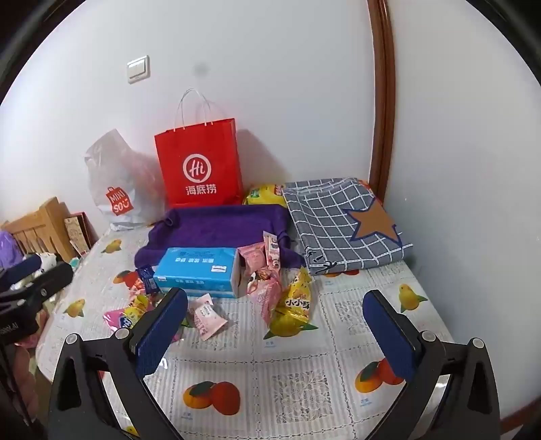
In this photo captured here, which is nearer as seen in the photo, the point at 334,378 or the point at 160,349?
the point at 160,349

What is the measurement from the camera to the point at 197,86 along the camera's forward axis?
0.496 meters

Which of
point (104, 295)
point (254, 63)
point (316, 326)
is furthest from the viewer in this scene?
point (254, 63)

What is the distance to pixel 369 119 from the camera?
586mm

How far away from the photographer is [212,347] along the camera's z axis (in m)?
0.277

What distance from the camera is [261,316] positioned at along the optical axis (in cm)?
31.6

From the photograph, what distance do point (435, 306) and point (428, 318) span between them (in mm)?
189

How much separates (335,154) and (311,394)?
26.36 inches

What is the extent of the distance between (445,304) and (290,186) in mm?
562

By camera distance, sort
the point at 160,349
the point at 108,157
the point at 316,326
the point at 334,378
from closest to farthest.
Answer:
the point at 160,349 → the point at 334,378 → the point at 316,326 → the point at 108,157

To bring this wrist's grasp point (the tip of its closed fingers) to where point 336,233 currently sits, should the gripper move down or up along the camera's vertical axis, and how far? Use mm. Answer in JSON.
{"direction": "up", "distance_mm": 29}

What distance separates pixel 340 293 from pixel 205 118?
1.997 feet

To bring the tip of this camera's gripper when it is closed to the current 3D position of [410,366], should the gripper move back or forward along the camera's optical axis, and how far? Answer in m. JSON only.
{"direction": "back", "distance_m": 0.076}

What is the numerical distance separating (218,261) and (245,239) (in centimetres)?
15.1

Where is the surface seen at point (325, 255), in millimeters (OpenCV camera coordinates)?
(101, 49, 403)

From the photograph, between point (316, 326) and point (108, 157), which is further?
point (108, 157)

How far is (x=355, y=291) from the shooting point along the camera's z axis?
363 millimetres

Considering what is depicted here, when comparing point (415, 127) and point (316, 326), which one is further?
point (415, 127)

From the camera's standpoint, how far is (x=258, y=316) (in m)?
0.333

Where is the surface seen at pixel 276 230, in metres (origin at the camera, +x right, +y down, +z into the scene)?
(0.004, 0.001, 0.485)

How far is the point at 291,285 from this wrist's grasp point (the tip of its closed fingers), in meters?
0.209

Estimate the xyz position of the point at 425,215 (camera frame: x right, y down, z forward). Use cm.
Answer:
(41.6, -4.0, 46.7)

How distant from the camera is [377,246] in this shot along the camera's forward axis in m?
0.430

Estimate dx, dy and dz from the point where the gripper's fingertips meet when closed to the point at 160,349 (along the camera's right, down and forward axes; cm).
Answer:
(-5.0, 1.4, -6.1)

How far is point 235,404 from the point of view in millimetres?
203

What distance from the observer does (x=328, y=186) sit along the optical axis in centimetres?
61.1

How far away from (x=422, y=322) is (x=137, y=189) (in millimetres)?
760
